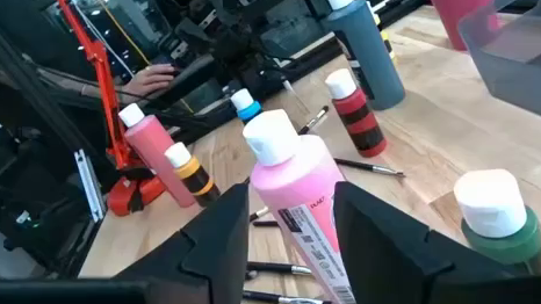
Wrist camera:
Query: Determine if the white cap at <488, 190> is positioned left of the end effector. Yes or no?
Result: No
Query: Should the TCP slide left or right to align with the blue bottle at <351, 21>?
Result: From what I can see, right.
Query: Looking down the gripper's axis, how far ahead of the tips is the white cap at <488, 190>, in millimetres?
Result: Around 56 millimetres to go.
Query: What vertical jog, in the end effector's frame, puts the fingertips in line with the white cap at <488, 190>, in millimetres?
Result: Move the gripper 30 millimetres down.
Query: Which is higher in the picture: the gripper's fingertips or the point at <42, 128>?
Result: The point at <42, 128> is higher in the picture.
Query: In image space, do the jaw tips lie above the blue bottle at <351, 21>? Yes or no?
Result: No.
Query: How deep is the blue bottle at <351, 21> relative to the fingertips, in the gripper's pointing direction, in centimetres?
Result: Roughly 36.5 centimetres.
